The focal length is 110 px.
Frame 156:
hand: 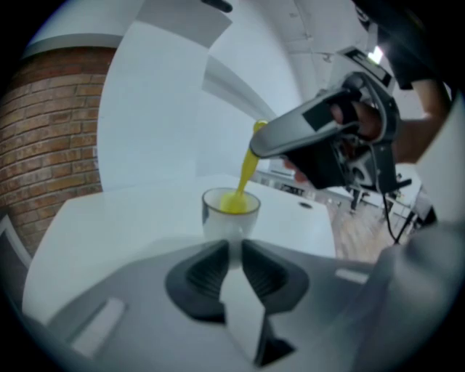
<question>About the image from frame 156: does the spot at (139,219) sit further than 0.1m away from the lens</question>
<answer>Yep</answer>
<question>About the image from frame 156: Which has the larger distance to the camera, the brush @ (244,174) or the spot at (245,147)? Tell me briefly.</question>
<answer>The farther one is the spot at (245,147).</answer>
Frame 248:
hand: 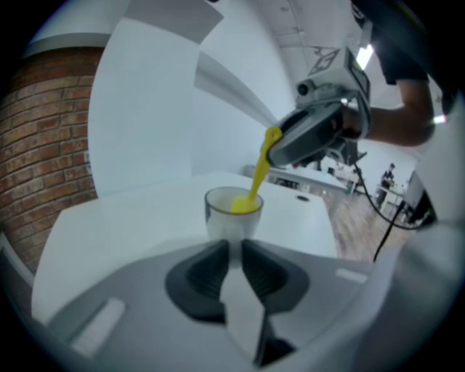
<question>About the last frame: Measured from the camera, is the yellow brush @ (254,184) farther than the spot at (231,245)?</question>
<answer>Yep</answer>
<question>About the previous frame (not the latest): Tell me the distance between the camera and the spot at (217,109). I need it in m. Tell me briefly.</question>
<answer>The depth is 0.716m.</answer>
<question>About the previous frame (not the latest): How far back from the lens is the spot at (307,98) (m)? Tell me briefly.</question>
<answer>Around 2.353m.</answer>
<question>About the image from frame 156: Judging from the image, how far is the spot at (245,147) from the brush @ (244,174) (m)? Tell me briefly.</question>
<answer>It comes to 1.083m.</answer>
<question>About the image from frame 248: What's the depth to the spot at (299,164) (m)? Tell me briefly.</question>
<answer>I'd estimate 0.153m.</answer>
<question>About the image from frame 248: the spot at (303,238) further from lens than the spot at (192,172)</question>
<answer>Nope</answer>
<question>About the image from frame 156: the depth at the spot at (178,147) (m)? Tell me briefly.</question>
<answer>0.444m or so.</answer>
